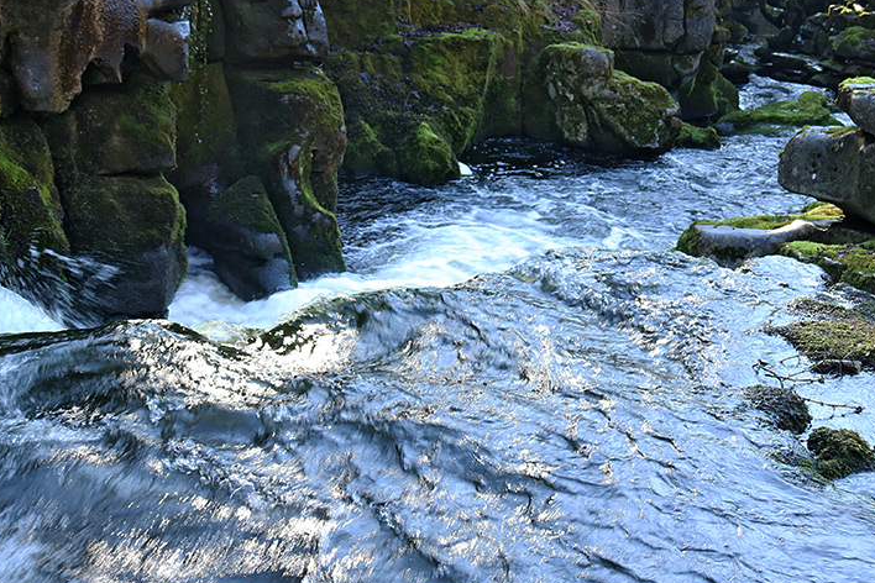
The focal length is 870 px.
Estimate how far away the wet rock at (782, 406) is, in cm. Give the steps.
Opposite edges: (750, 386), (804, 432)
Physical size ≈ 27.7 cm
Size in pixels = √((804 - 750)² + (432 - 386)²) = 71 px
Depth = focal length × physical size / size in pixels = 870 × 27.7 / 71 = 339.4 cm
